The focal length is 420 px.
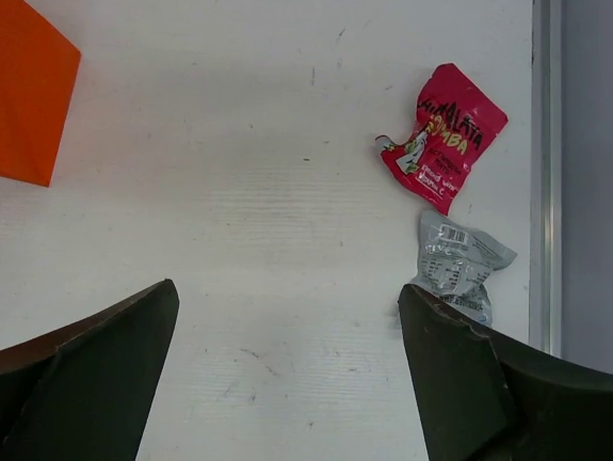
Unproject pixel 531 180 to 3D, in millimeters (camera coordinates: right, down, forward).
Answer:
(191, -42, 355)

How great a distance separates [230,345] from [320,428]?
0.324 ft

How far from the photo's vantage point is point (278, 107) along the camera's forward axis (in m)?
0.344

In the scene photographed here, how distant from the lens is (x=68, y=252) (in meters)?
0.326

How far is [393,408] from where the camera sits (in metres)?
0.334

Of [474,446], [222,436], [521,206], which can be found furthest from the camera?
[521,206]

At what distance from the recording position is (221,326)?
0.330 m

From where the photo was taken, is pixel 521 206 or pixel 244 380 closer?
pixel 244 380

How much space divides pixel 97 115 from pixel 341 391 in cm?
29.5

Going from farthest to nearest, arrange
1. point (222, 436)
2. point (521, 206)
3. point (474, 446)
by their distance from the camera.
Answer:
1. point (521, 206)
2. point (222, 436)
3. point (474, 446)

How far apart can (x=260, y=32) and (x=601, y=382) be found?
0.349m

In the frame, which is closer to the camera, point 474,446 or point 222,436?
point 474,446

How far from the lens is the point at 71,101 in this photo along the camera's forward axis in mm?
333

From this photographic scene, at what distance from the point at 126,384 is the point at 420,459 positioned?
30.3cm

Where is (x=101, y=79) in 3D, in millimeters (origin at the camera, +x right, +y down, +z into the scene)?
(-164, -121, 336)

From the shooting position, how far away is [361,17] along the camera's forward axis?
0.353 m

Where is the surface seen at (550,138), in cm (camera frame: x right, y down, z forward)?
(21.3, -8.0, 36.5)

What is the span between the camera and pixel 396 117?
0.349 metres

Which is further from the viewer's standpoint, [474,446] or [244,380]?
[244,380]

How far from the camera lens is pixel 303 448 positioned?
0.327 metres

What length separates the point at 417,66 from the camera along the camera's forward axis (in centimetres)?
35.3

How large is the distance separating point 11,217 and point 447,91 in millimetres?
356

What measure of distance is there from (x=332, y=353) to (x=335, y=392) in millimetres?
31
